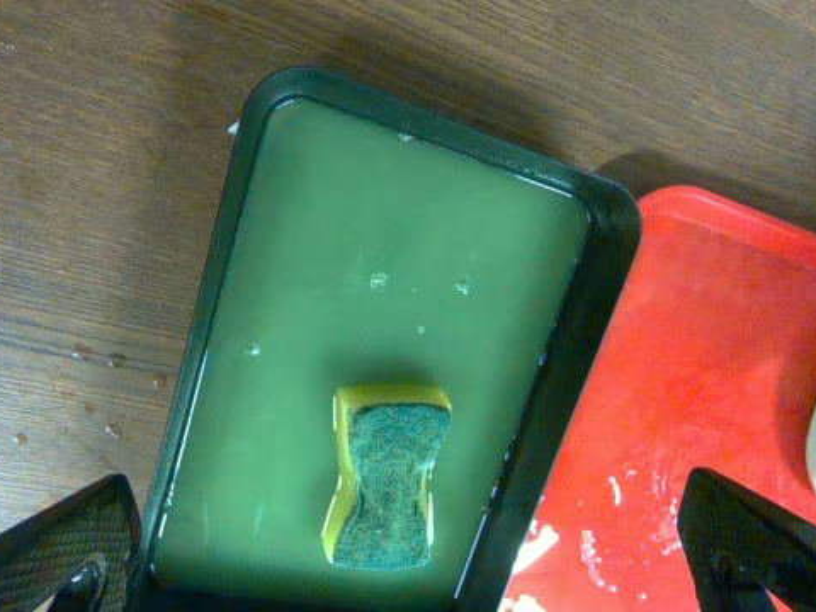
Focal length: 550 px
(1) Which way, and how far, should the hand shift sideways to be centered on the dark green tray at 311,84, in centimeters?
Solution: Left: 4.2 centimeters.
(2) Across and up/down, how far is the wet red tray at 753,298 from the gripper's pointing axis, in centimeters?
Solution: Right: 21.0 centimeters, down: 7.1 centimeters.
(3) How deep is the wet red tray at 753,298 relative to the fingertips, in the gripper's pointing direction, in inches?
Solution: 9.3 inches.
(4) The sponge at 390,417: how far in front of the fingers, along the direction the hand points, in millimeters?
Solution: 145 millimeters.
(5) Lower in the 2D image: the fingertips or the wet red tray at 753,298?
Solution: The fingertips.
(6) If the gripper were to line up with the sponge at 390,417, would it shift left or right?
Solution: Left.
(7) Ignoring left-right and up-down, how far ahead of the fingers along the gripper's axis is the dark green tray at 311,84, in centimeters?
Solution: 18.0 centimeters.
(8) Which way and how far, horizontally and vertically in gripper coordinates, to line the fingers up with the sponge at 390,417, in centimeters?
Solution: Left: 1.0 centimeters, down: 9.3 centimeters.
